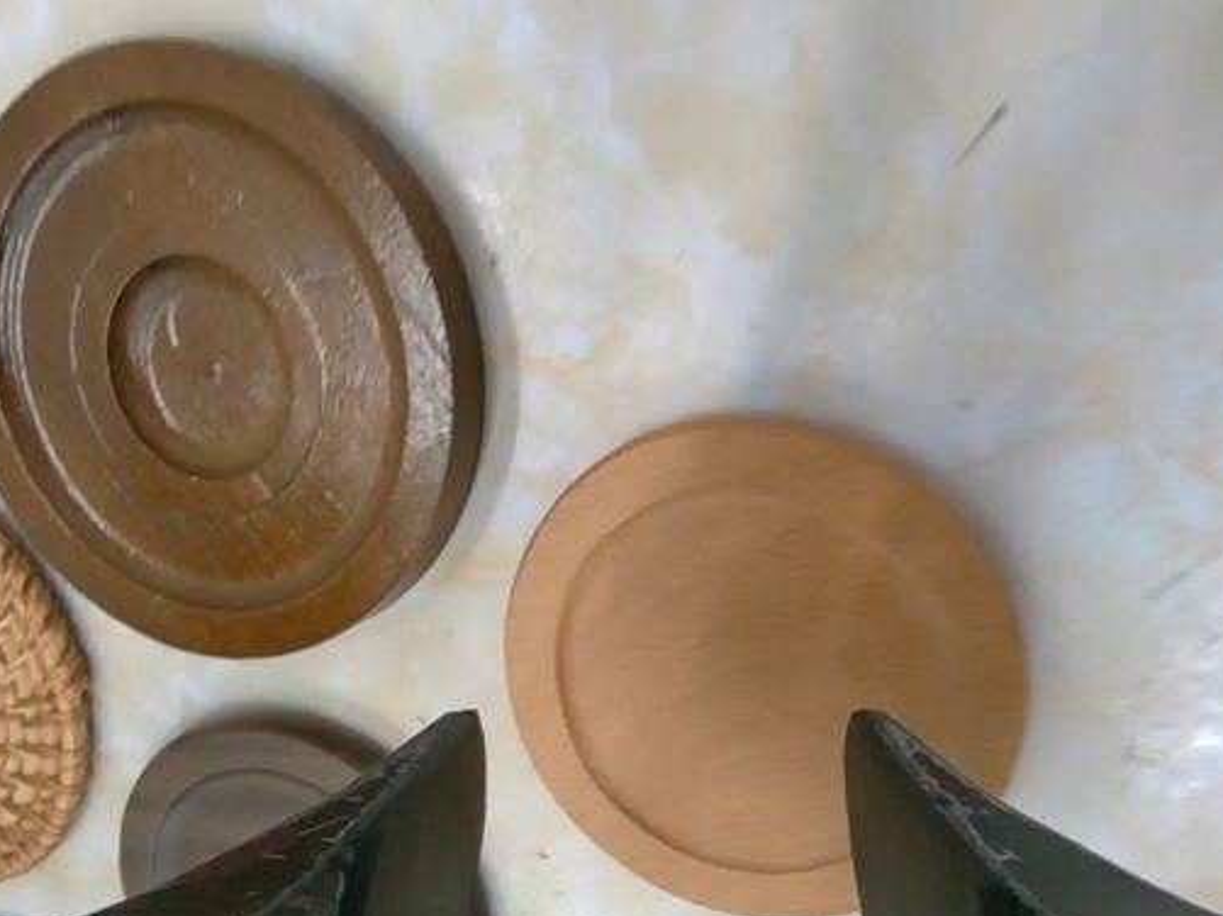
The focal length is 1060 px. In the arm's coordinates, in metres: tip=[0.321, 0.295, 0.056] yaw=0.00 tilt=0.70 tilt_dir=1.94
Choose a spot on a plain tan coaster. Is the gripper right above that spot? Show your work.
Plain tan coaster: pixel (768, 654)
Spot straight below the gripper: (726, 663)
Gap right in the picture ≈ 0.007 m
Gap up in the picture ≈ 0.002 m
Picture right, in the arm's axes = (cos(yaw), sin(yaw)) = (cos(0.00), sin(0.00)) = (1.000, 0.000)
Picture up, in the arm's axes = (-sin(yaw), cos(yaw)) = (0.000, 1.000)
Move = gap right * picture right + gap up * picture up = 0.007 * (1.000, 0.000) + 0.002 * (0.000, 1.000) = (0.007, 0.002) m
Target = tip + move = (0.321, 0.295) + (0.007, 0.002) = (0.328, 0.297) m
Length of the move = sqrt(0.007^2 + 0.002^2) = 0.007 m
Lined up (within 0.02 m)? 0.007 < 0.02, so yes
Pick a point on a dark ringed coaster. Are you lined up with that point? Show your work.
Dark ringed coaster: pixel (215, 337)
Spot straight below the gripper: (726, 663)
Gap right in the picture ≈ -0.097 m
Gap up in the picture ≈ 0.054 m
Picture right, in the arm's axes = (cos(yaw), sin(yaw)) = (cos(0.00), sin(0.00)) = (1.000, 0.000)
Picture up, in the arm's axes = (-sin(yaw), cos(yaw)) = (0.000, 1.000)
Move = gap right * picture right + gap up * picture up = -0.097 * (1.000, 0.000) + 0.054 * (0.000, 1.000) = (-0.097, 0.054) m
Target = tip + move = (0.321, 0.295) + (-0.097, 0.054) = (0.224, 0.349) m
Length of the move = sqrt((-0.097)^2 + 0.054^2) = 0.111 m
Lined up (within 0.02 m)? 0.111 >= 0.02, so no
